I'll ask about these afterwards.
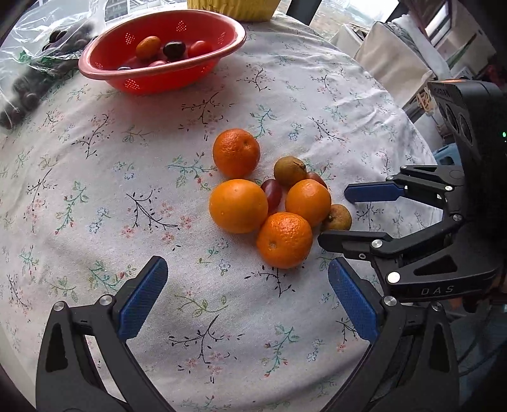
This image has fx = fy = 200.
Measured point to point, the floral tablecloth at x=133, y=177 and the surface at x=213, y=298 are 117 millimeters apart.
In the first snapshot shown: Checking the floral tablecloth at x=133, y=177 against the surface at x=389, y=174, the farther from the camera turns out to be the surface at x=389, y=174.
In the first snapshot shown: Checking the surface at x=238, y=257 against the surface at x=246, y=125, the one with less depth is the surface at x=238, y=257.
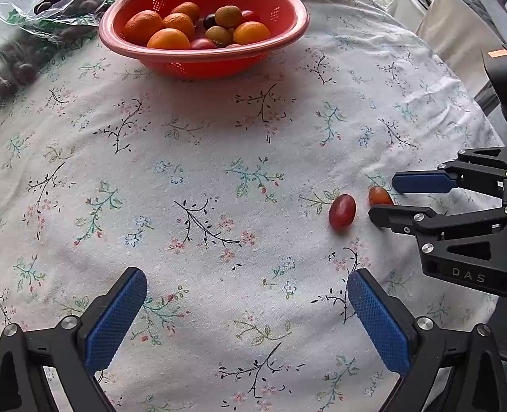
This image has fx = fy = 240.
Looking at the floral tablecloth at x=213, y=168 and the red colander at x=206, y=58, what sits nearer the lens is the red colander.
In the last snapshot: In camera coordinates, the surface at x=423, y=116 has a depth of 232 millimeters.
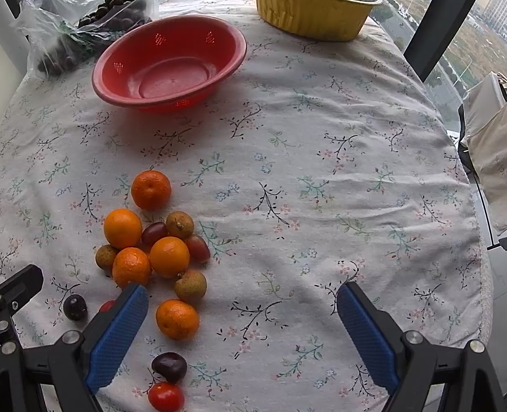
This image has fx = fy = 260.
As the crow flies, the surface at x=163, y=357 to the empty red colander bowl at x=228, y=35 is 372 millimeters.
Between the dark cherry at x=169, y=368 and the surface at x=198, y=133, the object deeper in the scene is the surface at x=198, y=133.
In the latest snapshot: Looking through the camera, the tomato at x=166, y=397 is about 162 millimeters away.
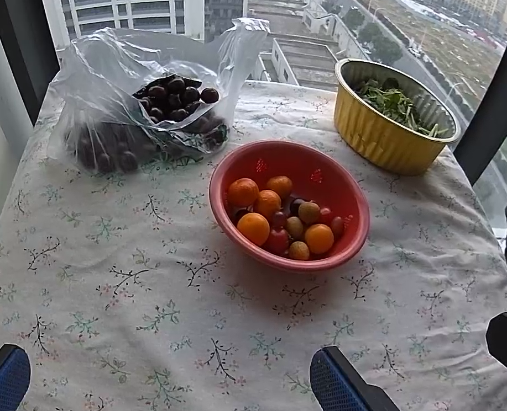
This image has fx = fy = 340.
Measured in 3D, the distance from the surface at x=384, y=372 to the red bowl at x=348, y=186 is 232 millimeters.
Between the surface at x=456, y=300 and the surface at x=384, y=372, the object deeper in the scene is the surface at x=456, y=300.
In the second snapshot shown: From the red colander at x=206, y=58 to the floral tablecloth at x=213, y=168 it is 79 millimeters.
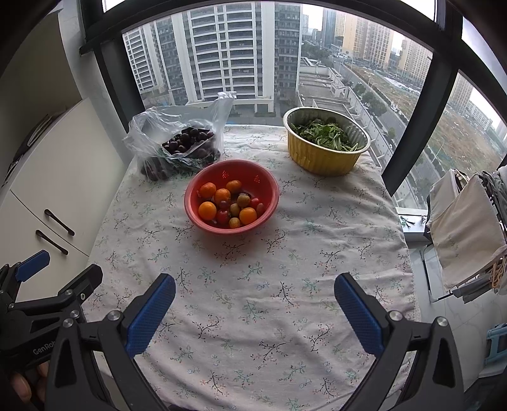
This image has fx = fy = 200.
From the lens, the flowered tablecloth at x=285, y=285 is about 344 millimeters away.
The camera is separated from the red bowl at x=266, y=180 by 418 millimeters.
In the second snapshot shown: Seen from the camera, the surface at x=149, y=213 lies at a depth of 157 millimeters.
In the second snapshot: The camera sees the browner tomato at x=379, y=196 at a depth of 173 millimeters.
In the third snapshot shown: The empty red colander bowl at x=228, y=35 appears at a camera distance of 279 millimeters.
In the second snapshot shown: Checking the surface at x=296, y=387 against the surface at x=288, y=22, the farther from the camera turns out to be the surface at x=288, y=22.
